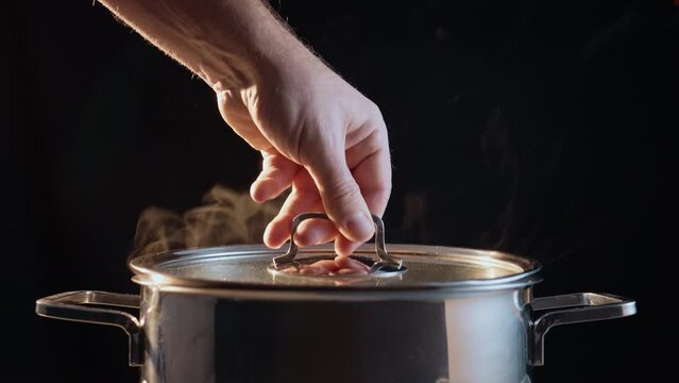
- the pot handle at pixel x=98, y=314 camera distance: 757 millimeters
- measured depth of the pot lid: 800 millimeters
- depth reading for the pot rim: 671 millimeters
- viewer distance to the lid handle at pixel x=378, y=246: 801 millimeters
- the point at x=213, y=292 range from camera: 685 millimeters
